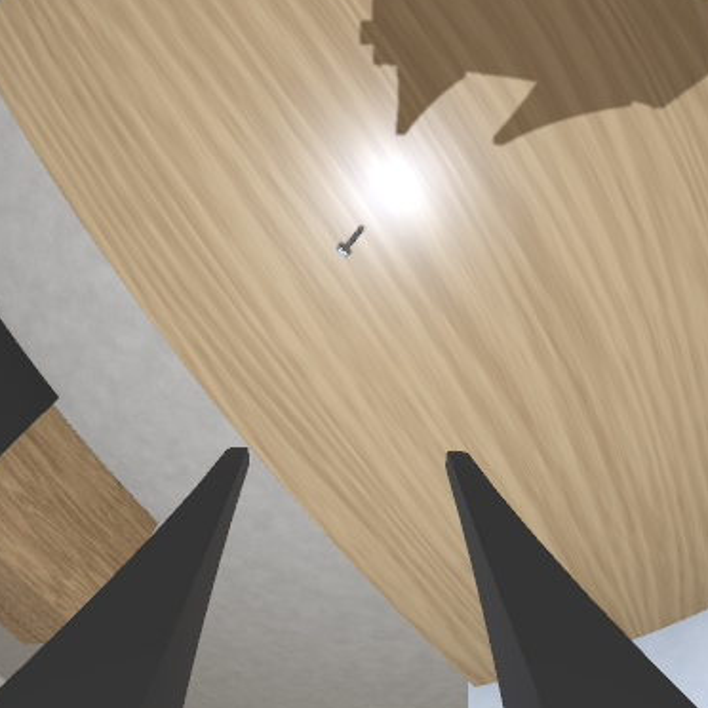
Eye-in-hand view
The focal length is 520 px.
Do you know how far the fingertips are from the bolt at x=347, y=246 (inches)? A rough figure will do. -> About 12 in.
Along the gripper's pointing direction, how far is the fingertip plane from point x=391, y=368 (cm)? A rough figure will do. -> About 32 cm.
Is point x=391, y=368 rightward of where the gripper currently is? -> Yes.
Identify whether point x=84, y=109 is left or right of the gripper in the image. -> Left.
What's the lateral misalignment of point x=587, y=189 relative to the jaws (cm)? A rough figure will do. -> Right 18 cm.
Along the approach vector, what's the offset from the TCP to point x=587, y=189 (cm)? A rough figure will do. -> About 27 cm.
